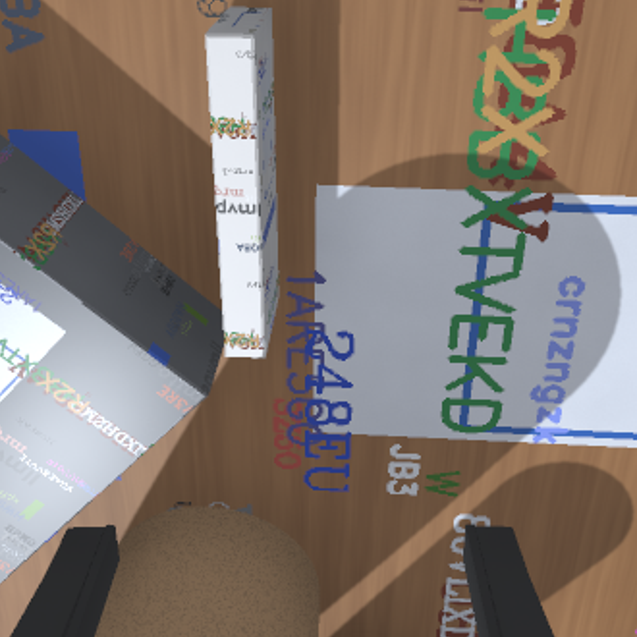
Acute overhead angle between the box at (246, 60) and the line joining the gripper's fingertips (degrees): 89
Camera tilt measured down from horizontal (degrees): 59
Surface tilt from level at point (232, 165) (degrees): 0
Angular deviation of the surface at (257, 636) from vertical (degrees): 2
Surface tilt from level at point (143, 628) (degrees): 88
